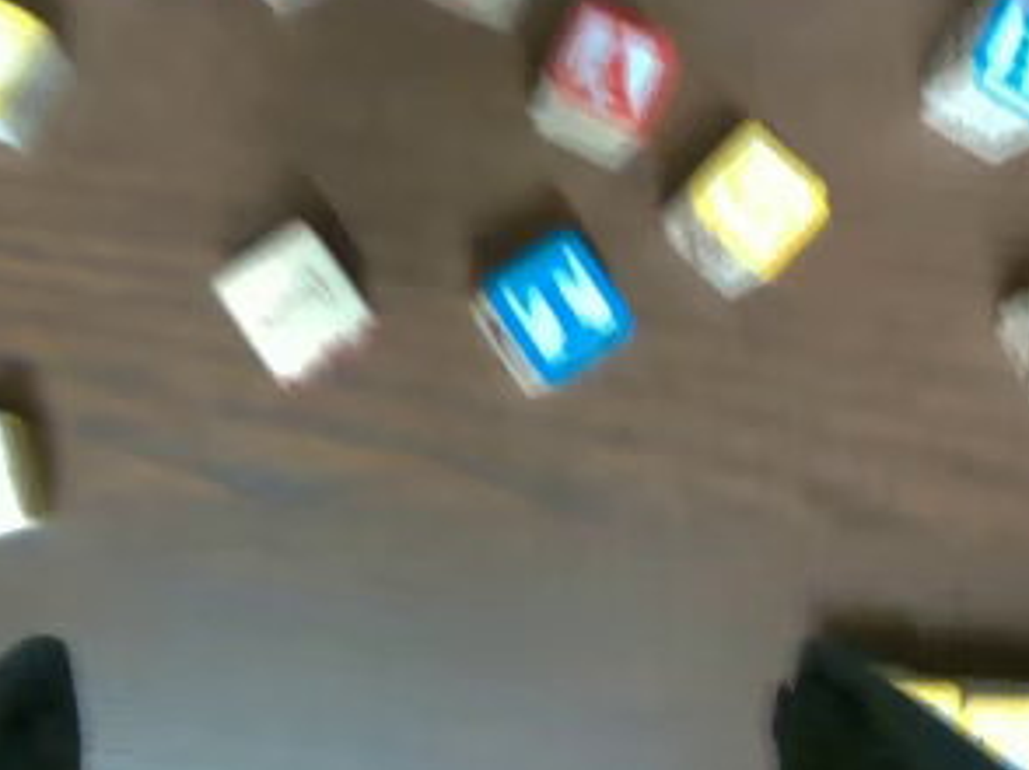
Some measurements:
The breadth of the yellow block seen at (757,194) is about 3.7 centimetres.
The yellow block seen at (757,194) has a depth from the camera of 31.5 centimetres.
